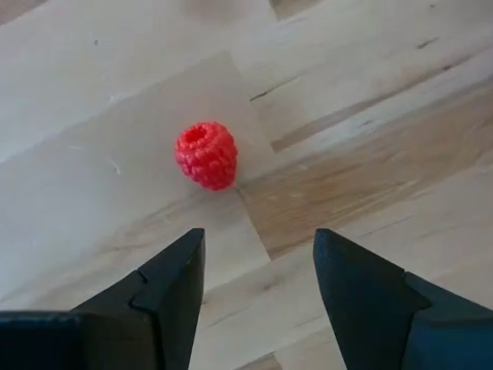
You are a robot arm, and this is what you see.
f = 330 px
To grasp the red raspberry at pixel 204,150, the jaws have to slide left.
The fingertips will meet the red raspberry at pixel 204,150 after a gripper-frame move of 0.021 m to the left, 0.027 m up and 0.022 m forward.
